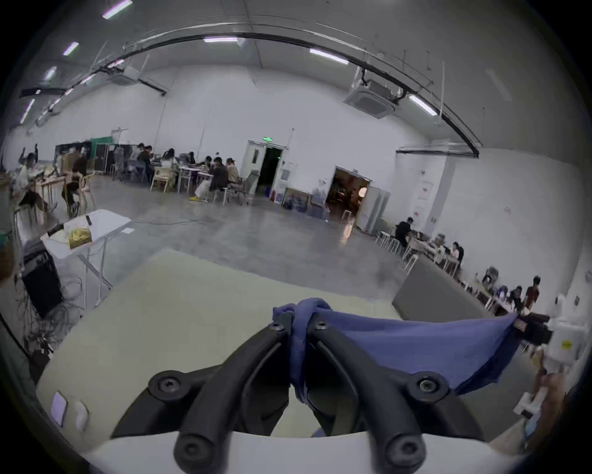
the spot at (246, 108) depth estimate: 5.41 m
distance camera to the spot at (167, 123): 5.15 m
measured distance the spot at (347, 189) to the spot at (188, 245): 6.88 m
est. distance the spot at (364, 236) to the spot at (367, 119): 4.83 m
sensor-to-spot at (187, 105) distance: 5.01 m
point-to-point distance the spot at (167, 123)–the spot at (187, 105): 1.20 m
